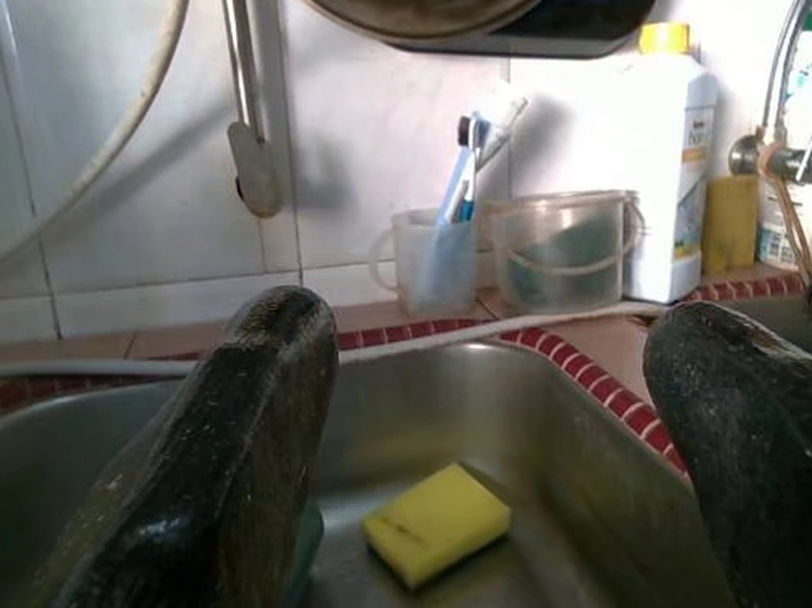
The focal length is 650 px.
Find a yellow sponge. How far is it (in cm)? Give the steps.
Location: (434, 522)
Edge pixels: (382, 559), (491, 489)
Size in the image = √((491 - 382)² + (559 - 489)²) = 130 px
True size ≈ 9.5 cm
Distance from the camera = focal length × true size / size in the image = 650 × 9.5 / 130 = 47.5 cm
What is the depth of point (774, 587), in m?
0.070
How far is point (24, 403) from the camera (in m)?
0.411
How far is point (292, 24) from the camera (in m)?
0.486
